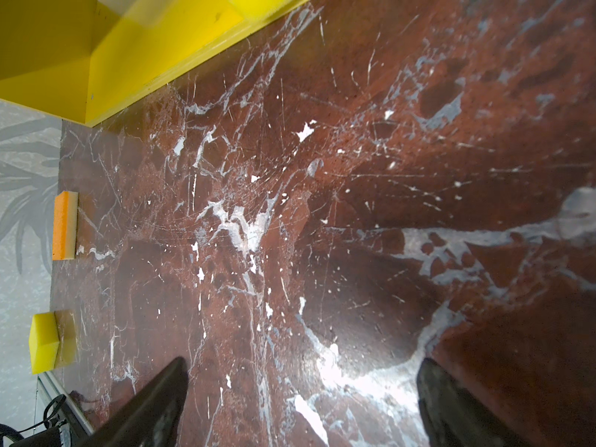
### Can you tell me whether the point at (152,398) or the orange sponge at (64,226) is closer to the camera?
The point at (152,398).

### Can you tell me whether the point at (467,287) or the yellow sponge at (43,343) is closer to the camera?
The point at (467,287).

### Can you tell me whether the point at (125,284) or the point at (540,64) is closer to the camera?
The point at (540,64).

### Can you tell me whether the point at (20,366) or the point at (494,50) is closer to the camera?
The point at (494,50).

### Guess how far the point at (425,190) is from the lens.
About 11.5 centimetres.

### Estimate, in the real 3D scene, the distance from the orange sponge at (64,226) to the yellow sponge at (43,343).
About 21.8 centimetres.

### How far from the point at (125,284) is the point at (467,287)?
About 35.8 centimetres.

